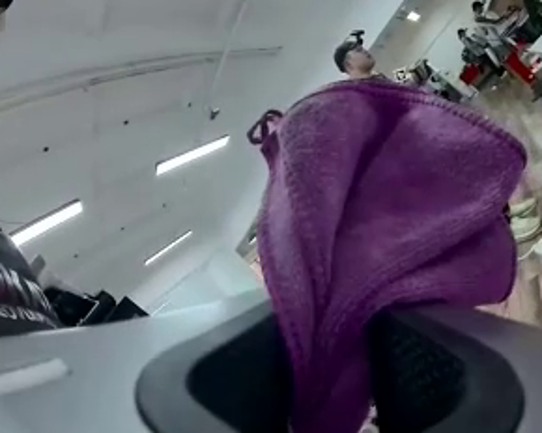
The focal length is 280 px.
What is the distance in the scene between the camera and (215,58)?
11.047 ft

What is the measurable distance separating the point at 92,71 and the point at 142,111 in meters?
1.059

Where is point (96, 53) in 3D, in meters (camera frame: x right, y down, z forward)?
(-1.669, -1.366, 2.199)

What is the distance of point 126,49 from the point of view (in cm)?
238.6

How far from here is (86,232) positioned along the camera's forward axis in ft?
15.581

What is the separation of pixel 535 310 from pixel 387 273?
1449 mm

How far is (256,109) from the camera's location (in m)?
4.860

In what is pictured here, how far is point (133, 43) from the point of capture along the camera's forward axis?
2.384 m

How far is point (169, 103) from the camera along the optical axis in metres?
3.639

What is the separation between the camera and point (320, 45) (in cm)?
354.2

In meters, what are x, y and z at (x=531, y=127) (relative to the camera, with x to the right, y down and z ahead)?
(2.555, -0.770, 1.953)

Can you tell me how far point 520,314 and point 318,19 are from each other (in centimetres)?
407.7

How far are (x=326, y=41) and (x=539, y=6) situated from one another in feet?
9.959

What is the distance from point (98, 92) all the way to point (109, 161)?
4.181 feet

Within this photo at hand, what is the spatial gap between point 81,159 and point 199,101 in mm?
1833

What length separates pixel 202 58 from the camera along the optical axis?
10.529 ft

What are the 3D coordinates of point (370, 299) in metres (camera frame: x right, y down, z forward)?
(0.033, 0.029, 0.093)

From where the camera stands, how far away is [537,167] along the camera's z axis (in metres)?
1.532
